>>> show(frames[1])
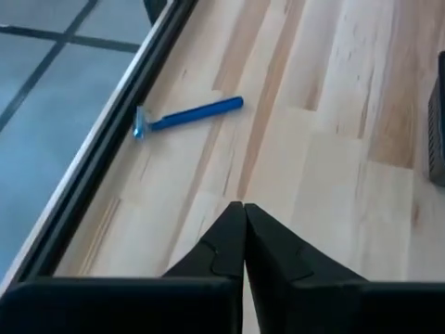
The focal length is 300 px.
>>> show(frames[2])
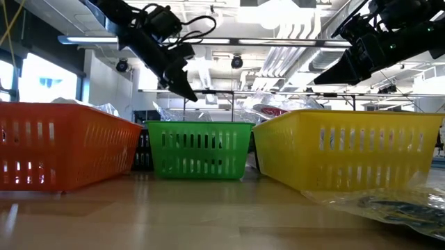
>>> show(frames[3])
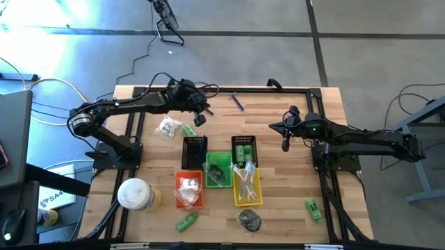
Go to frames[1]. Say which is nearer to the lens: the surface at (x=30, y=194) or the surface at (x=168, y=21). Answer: surface at (x=168, y=21)
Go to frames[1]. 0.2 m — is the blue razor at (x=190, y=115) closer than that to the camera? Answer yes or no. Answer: No.
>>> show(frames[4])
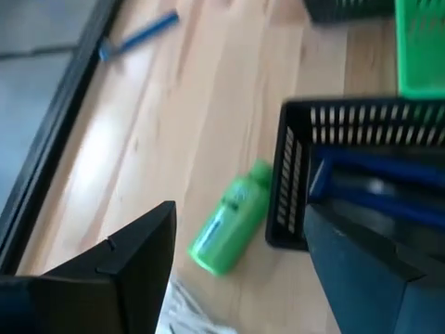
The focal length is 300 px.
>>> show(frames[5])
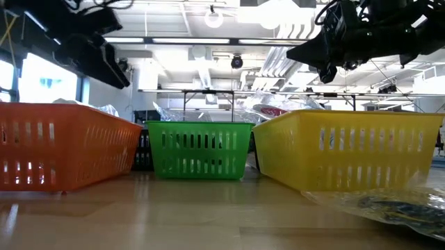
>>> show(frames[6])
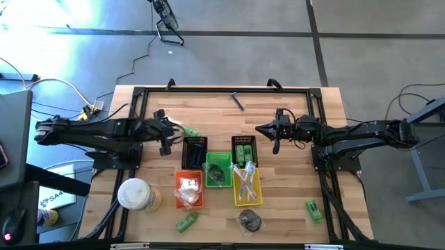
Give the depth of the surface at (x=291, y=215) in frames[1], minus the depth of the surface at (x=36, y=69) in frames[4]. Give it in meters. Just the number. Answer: -1.835
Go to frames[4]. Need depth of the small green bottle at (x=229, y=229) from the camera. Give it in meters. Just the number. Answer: 0.235
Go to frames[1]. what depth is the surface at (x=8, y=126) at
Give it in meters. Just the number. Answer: 1.528
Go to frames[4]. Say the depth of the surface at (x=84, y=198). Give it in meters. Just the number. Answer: 0.329
